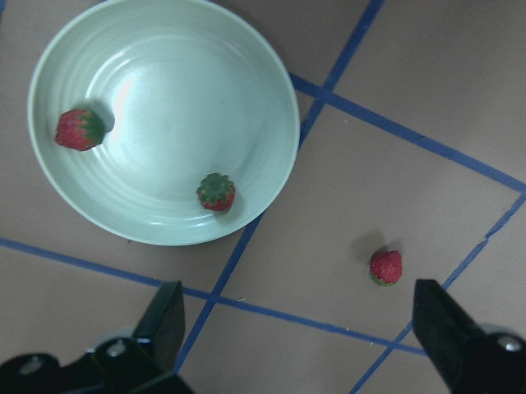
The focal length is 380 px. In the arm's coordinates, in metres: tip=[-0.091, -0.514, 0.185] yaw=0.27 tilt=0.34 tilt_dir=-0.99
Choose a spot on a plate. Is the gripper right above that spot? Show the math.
Plate: at (191, 90)
Going straight down, the gripper lands at: (264, 135)
Gap right in the image ≈ -0.054 m
Gap up in the image ≈ 0.038 m
Image right, in the arm's axes = (cos(yaw), sin(yaw)) = (cos(0.27), sin(0.27)) = (0.964, 0.267)
Image up, in the arm's axes = (-sin(yaw), cos(yaw)) = (-0.267, 0.964)
Move = gap right * image right + gap up * image up = -0.054 * (0.964, 0.267) + 0.038 * (-0.267, 0.964) = (-0.062, 0.022) m
Target = tip + move = (-0.091, -0.514) + (-0.062, 0.022) = (-0.153, -0.492) m
Distance to move = sqrt((-0.062)^2 + 0.022^2) = 0.066 m
Lined up (within 0.02 m)? 0.066 >= 0.02, so no
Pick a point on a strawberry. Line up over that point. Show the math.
Strawberry: at (216, 192)
Going straight down, the gripper lands at: (264, 135)
Gap right in the image ≈ -0.041 m
Gap up in the image ≈ -0.037 m
Image right, in the arm's axes = (cos(yaw), sin(yaw)) = (cos(0.27), sin(0.27)) = (0.964, 0.267)
Image up, in the arm's axes = (-sin(yaw), cos(yaw)) = (-0.267, 0.964)
Move = gap right * image right + gap up * image up = -0.041 * (0.964, 0.267) + (-0.037) * (-0.267, 0.964) = (-0.030, -0.047) m
Target = tip + move = (-0.091, -0.514) + (-0.030, -0.047) = (-0.121, -0.561) m
Distance to move = sqrt((-0.030)^2 + (-0.047)^2) = 0.056 m
Lined up before the move (within 0.02 m)? 0.056 >= 0.02, so no
